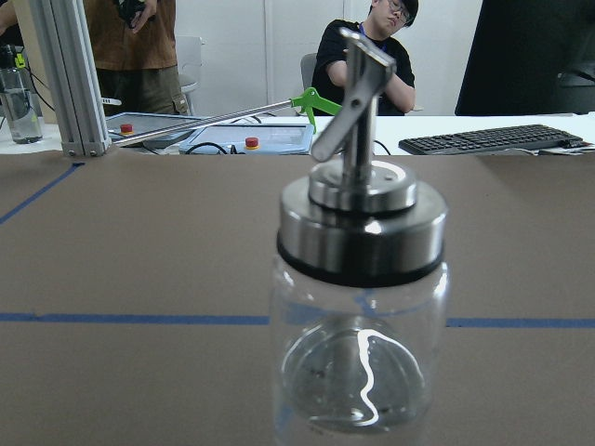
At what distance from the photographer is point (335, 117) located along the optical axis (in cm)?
12.2

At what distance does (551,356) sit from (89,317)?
34.1cm

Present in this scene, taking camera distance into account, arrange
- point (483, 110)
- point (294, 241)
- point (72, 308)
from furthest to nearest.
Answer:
point (483, 110)
point (72, 308)
point (294, 241)

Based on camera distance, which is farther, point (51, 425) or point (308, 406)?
point (51, 425)

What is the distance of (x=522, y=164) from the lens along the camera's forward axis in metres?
0.64

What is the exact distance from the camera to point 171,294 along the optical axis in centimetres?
36.2

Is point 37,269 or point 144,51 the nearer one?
point 37,269

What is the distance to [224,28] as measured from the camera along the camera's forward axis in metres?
2.37

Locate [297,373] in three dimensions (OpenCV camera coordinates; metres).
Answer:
(0.000, 0.049, 0.138)

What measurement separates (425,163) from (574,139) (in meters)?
0.65

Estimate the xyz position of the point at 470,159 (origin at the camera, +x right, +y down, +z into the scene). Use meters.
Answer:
(0.267, -0.097, 0.667)

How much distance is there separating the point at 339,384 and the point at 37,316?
0.977ft

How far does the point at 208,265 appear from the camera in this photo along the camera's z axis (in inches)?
15.83

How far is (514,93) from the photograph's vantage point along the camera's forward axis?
75.8 cm

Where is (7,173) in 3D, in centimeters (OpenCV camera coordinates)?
(-42.0, -7.0, 61.8)

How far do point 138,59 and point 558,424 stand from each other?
165.4 cm

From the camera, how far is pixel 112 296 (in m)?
0.36

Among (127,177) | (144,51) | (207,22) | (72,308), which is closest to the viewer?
(72,308)

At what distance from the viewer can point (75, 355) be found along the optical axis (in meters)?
0.30

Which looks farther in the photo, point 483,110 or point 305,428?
point 483,110

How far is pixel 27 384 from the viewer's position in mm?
275

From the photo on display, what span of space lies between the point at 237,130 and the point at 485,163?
0.64 m

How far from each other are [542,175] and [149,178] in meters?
0.55
